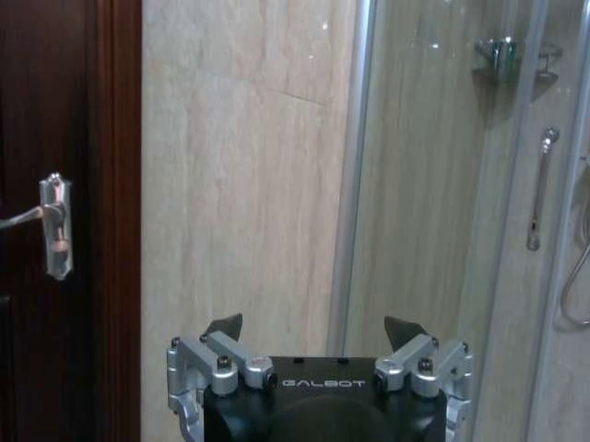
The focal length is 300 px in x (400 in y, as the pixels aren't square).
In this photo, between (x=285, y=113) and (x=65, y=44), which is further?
(x=285, y=113)

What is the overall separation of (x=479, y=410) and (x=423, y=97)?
509 mm

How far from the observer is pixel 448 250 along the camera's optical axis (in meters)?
0.643

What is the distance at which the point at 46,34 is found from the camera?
1.692 ft

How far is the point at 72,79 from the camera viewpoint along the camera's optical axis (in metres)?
0.541

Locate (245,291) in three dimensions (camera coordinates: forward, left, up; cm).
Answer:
(70.5, 12.6, -11.8)

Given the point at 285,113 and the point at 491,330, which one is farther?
the point at 285,113

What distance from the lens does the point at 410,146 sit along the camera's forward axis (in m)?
0.701

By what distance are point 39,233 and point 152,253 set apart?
196 mm

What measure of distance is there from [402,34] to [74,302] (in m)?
0.851

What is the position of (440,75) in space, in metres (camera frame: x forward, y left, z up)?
(0.637, -0.299, 0.237)

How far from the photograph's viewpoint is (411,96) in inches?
27.62

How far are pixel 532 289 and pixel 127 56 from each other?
76.6 cm

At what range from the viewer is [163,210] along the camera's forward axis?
0.575m

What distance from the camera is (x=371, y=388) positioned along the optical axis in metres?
0.135

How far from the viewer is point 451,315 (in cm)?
63.8

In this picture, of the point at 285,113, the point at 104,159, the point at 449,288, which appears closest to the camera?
the point at 104,159

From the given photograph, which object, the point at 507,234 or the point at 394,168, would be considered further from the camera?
the point at 394,168

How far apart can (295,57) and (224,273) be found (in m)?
0.406

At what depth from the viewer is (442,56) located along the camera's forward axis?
648 millimetres

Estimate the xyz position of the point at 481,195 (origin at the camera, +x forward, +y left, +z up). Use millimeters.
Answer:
(595, -361, 42)

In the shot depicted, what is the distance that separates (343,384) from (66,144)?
0.630m

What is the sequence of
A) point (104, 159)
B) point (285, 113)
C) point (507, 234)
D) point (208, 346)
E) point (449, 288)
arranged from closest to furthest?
point (208, 346) < point (104, 159) < point (507, 234) < point (449, 288) < point (285, 113)
